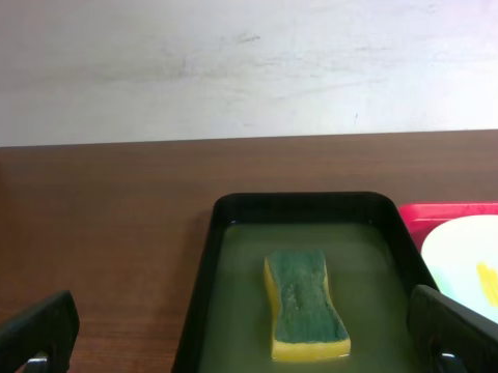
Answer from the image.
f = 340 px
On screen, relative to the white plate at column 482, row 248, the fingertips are lower.
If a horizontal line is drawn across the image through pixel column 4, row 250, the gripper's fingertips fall below it.
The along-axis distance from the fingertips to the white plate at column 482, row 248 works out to 0.201 meters.
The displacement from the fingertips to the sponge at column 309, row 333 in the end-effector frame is 0.047 meters right, 0.126 meters down and 0.098 meters forward.
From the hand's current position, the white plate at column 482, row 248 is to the right.
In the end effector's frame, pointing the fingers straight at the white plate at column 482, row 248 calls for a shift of 0.237 meters right and 0.128 meters down.
